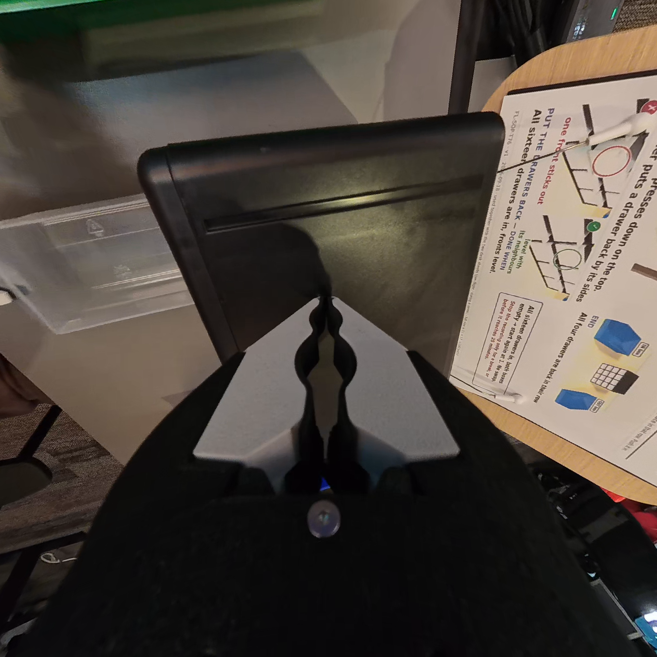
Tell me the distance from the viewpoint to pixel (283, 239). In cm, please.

13 centimeters

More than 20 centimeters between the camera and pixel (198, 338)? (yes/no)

Yes

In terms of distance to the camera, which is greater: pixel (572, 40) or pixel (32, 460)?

Pixel (32, 460)

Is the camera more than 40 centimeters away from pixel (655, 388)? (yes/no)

No

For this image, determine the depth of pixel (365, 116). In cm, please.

29 centimeters

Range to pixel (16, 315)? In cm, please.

32 centimeters

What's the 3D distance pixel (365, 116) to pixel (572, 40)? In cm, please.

21 centimeters

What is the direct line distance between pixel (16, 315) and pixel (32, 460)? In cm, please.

23 centimeters

